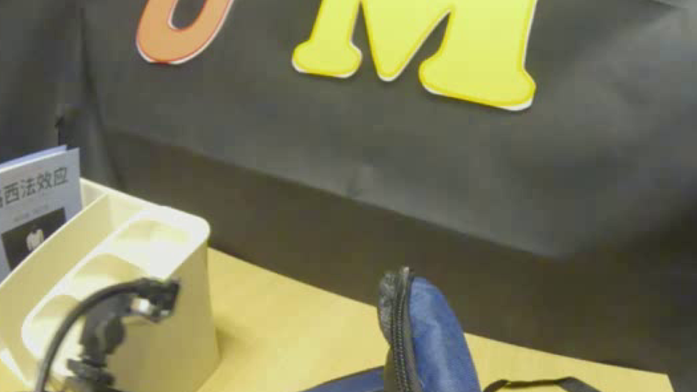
For this image, determine the depth of the white bookshelf at pixel <179, 331>. 39.5 cm.
For this image, determine the depth of pixel <428, 23>. 51.0 cm.
For this image, determine the depth of pixel <412, 141>. 54.7 cm.
For this image, determine the depth of pixel <171, 382>. 38.1 cm.
For this image, determine the depth of pixel <336, 106>. 59.5 cm.
For this image, determine the depth of pixel <533, 121>. 46.3 cm.
